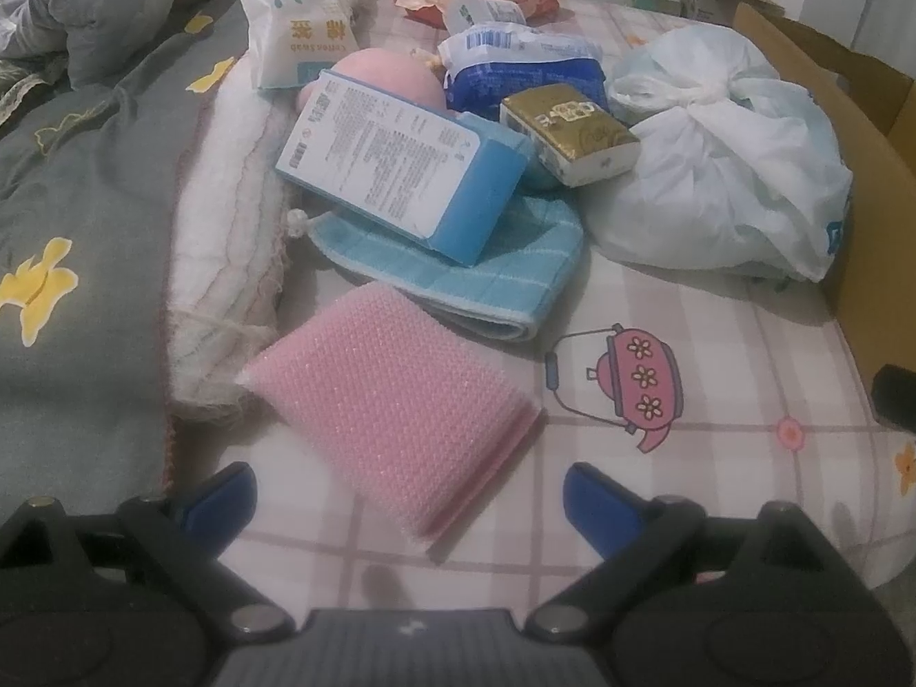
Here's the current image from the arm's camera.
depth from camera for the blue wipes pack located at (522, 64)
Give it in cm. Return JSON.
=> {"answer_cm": 32.5}
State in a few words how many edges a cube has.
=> Twelve edges
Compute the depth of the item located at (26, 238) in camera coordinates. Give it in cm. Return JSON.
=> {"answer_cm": 25.9}
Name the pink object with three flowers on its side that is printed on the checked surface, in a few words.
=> A teapot or kettle
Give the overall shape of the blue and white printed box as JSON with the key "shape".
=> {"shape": "rectangular"}
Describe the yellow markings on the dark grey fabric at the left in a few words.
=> Yellow floral-like shapes
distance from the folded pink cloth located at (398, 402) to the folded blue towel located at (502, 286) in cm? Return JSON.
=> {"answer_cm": 8.8}
